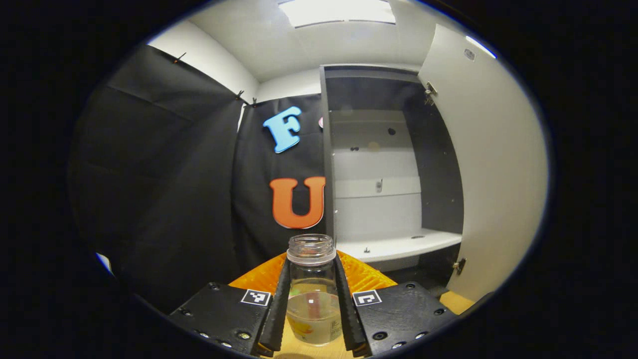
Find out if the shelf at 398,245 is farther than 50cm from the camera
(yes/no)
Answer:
no
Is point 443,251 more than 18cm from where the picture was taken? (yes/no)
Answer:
yes
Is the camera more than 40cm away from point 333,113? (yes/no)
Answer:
yes
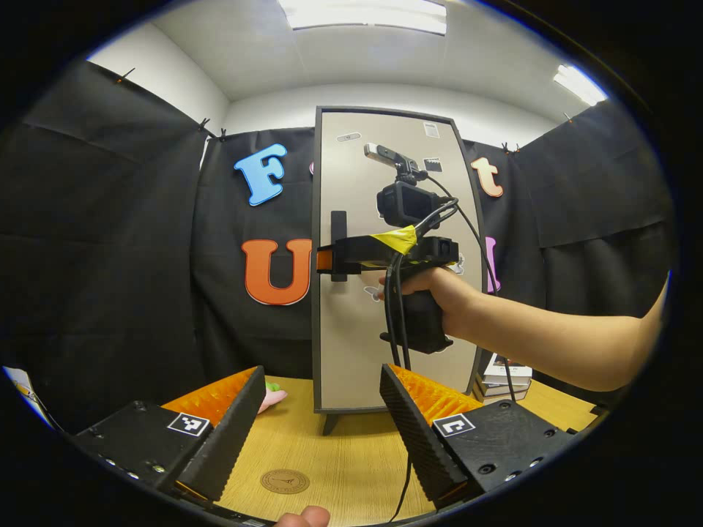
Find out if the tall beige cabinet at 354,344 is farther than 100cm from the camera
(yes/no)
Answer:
no
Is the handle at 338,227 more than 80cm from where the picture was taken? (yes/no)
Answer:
no
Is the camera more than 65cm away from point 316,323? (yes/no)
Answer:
no
